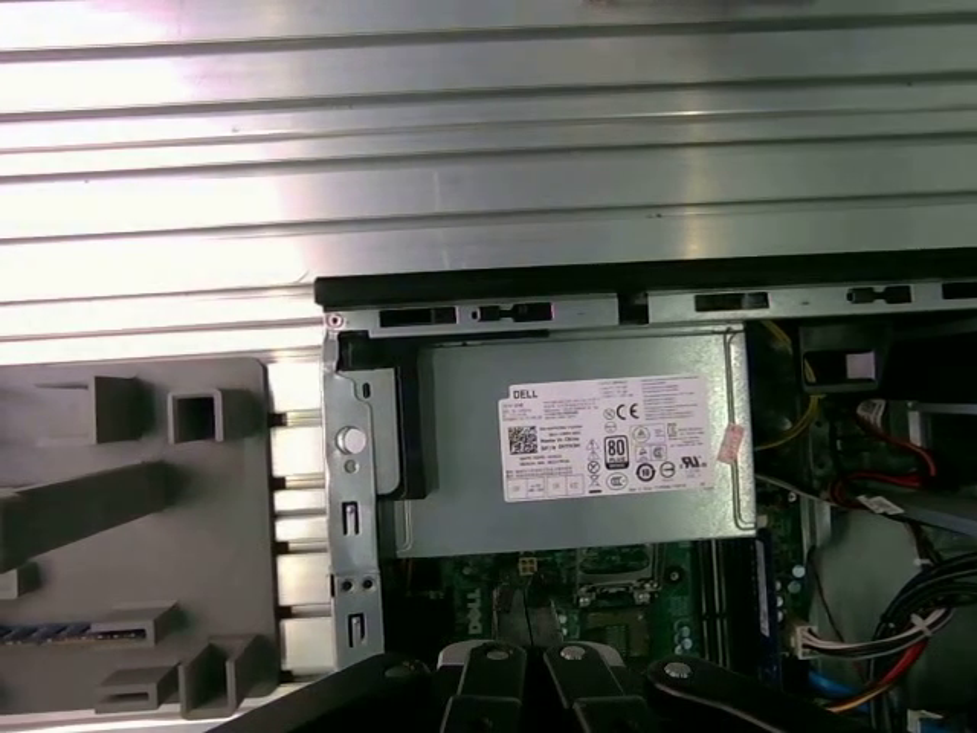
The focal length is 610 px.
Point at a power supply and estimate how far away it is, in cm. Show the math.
Location: (567, 457)
Opposite edges: (422, 448), (746, 427)
Span in pixels = sqrt((746 - 422)^2 + (448 - 427)^2) = 325 px
Physical span ≈ 12.0 cm
Depth = focal length * physical span / span in pixels = 610 * 12.0 / 325 = 22.5 cm
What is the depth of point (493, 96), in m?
0.387
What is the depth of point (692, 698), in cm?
8.4
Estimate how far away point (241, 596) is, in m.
0.369
